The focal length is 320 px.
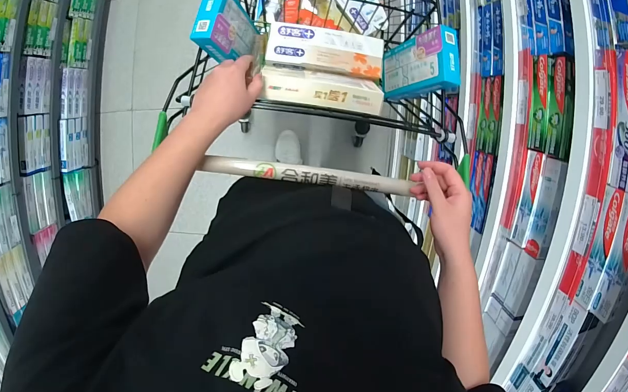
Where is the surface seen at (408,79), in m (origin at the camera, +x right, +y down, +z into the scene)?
(0.197, -0.238, 0.595)

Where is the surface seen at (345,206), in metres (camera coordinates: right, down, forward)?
(0.038, 0.012, 0.375)

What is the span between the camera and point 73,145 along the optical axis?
109.5 centimetres

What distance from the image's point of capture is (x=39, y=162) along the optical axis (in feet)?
2.993

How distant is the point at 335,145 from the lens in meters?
1.380

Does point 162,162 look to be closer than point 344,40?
Yes

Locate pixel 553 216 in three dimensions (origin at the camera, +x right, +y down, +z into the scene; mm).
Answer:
(488, 35, 502)

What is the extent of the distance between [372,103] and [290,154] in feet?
2.704

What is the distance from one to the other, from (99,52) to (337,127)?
123.5 cm

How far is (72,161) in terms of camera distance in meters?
1.105

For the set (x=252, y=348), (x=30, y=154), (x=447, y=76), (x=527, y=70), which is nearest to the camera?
(x=252, y=348)

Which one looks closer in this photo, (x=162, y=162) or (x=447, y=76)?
(x=162, y=162)

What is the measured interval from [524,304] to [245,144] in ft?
4.020

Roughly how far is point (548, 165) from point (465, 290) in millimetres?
363

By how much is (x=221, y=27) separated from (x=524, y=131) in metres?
0.643

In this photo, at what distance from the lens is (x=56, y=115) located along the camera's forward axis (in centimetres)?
99.2

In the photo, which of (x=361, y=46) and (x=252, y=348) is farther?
(x=361, y=46)

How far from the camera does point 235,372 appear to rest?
0.534 feet

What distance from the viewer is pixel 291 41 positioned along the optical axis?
0.582m

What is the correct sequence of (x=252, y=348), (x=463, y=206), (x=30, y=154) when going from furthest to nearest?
(x=30, y=154) → (x=463, y=206) → (x=252, y=348)

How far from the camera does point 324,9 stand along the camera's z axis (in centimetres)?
77.2

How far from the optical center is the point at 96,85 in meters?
1.197

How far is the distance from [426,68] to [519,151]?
0.291 meters
